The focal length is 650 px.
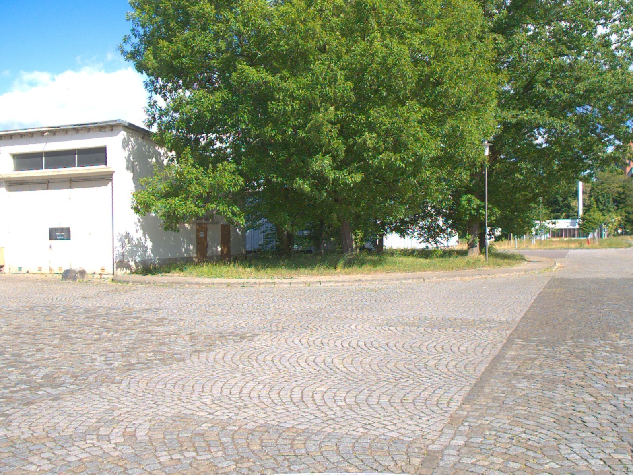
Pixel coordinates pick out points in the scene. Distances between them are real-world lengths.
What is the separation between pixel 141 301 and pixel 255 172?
313 inches

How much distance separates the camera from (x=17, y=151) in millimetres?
26808

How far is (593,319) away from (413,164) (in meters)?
11.7

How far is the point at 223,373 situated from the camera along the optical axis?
23.7 feet

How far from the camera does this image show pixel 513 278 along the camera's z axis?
22091mm

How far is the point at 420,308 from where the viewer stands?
13.4m

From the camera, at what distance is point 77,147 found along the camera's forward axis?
1010 inches

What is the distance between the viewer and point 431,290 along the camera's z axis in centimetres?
1795

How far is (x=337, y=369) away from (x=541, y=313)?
6.25 m

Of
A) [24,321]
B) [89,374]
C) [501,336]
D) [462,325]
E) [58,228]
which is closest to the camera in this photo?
[89,374]

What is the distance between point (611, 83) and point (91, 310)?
26.0 metres

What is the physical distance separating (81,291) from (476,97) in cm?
1483

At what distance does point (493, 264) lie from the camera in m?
29.0

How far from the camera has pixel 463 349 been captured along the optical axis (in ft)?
28.5

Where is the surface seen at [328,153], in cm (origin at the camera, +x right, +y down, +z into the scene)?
(41, -276, 2247)

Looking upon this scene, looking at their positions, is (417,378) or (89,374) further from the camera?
(89,374)

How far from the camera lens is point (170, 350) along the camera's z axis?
8856mm

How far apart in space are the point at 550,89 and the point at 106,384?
2826 cm

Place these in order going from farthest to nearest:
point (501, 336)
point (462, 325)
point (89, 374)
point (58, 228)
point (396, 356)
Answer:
point (58, 228)
point (462, 325)
point (501, 336)
point (396, 356)
point (89, 374)

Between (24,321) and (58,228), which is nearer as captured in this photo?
(24,321)

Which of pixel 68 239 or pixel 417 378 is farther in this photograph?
pixel 68 239

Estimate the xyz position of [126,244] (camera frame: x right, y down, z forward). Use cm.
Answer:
(-729, 25, 2492)

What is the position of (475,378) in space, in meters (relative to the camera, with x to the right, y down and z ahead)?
(1.65, 1.39, 6.74)
